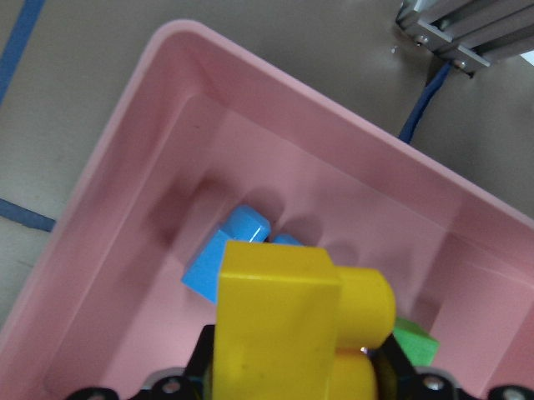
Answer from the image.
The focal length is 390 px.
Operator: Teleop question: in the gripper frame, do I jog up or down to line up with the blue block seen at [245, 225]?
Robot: up
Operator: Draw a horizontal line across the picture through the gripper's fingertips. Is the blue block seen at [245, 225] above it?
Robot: yes
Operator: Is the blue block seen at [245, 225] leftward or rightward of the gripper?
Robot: left
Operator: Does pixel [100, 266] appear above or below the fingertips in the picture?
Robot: above
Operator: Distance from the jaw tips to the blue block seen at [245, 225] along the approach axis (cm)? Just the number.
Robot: 7.3
